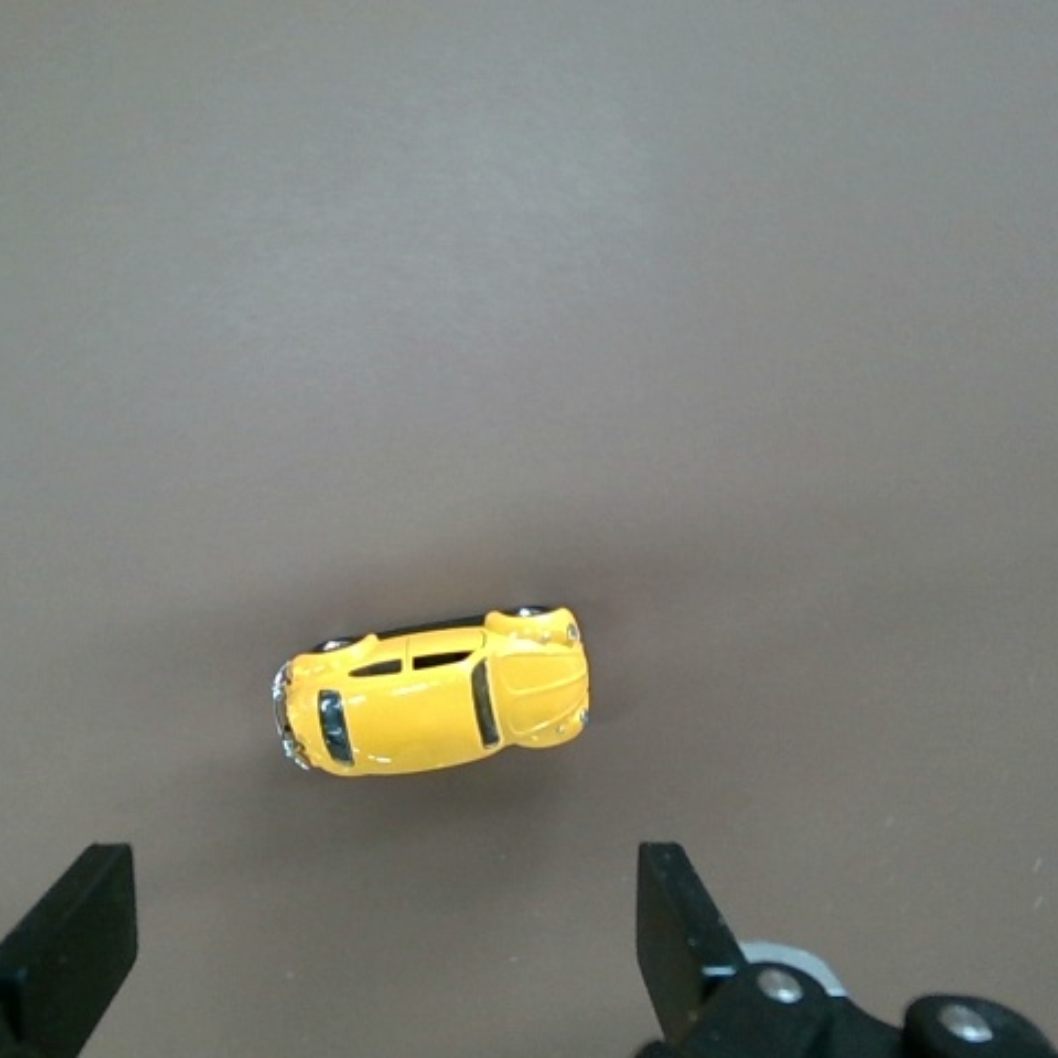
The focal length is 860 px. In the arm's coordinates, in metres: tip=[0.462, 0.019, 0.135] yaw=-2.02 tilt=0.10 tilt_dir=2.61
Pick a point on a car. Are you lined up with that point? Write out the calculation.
Car: pixel (448, 693)
Spot straight below the gripper: (414, 664)
Gap right in the picture: about 0.012 m
Gap up in the picture: about -0.008 m
Picture right, in the arm's axes = (cos(yaw), sin(yaw)) = (cos(-2.02), sin(-2.02)) = (-0.434, -0.901)
Picture up, in the arm's axes = (-sin(yaw), cos(yaw)) = (0.901, -0.434)
Move = gap right * picture right + gap up * picture up = 0.012 * (-0.434, -0.901) + (-0.008) * (0.901, -0.434) = (-0.012, -0.007) m
New position = tip + move = (0.462, 0.019) + (-0.012, -0.007) = (0.450, 0.012) m
Distance to move = sqrt((-0.012)^2 + (-0.007)^2) = 0.014 m
Lined up (within 0.02 m)? 0.014 < 0.02, so yes
